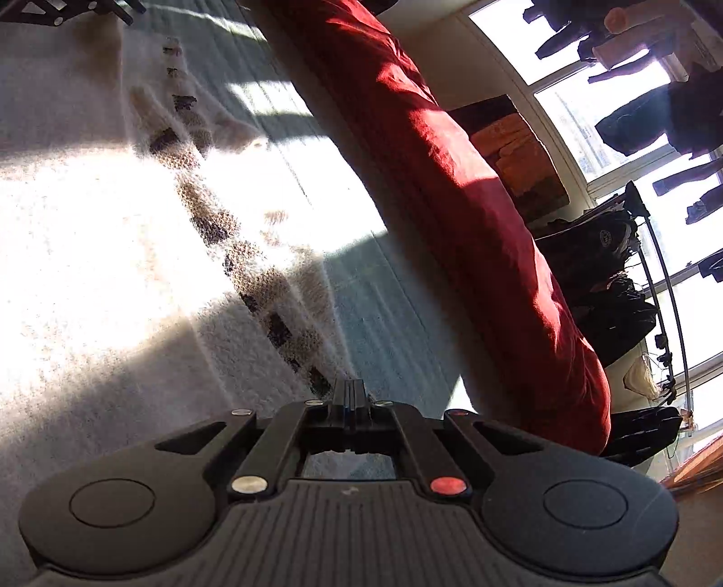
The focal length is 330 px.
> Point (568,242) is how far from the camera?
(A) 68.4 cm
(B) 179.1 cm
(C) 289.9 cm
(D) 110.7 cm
(D)
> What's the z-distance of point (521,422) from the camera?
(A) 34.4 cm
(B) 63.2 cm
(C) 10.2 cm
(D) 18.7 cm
(B)
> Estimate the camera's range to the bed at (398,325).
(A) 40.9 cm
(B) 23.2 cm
(A)
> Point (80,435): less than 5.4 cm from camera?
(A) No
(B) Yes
(A)
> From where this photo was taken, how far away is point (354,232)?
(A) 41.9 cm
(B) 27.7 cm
(A)
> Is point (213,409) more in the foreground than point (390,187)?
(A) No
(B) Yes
(B)
